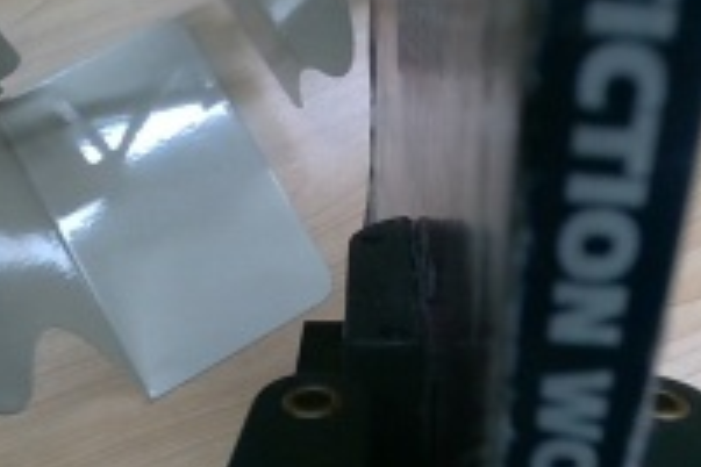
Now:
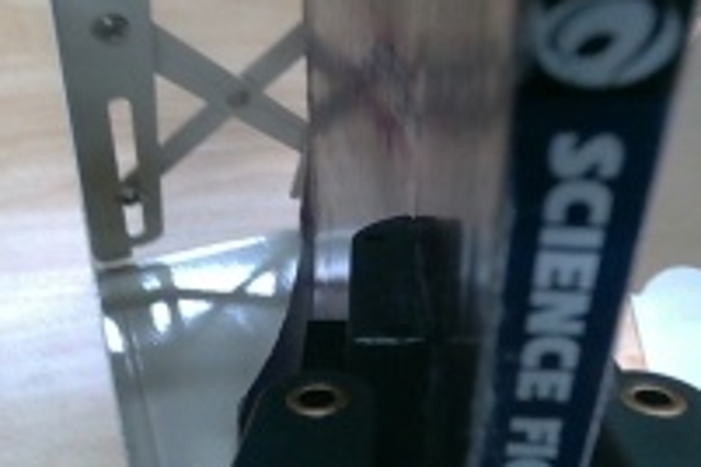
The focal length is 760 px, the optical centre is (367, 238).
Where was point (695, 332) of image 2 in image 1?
hidden
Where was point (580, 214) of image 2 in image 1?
on the gripper
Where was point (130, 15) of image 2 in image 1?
out of view
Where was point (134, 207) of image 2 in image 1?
out of view
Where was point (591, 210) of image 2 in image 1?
on the gripper
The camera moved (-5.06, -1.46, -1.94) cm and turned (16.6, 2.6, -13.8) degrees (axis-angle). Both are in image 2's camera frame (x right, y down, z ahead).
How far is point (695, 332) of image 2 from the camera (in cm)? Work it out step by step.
Match in image 1: hidden, so can't triangulate
Depth by eye ≈ 37.1 cm
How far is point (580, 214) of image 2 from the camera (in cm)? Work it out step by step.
Match in image 1: it moves with the camera, so can't triangulate
Depth by eye ≈ 4.3 cm
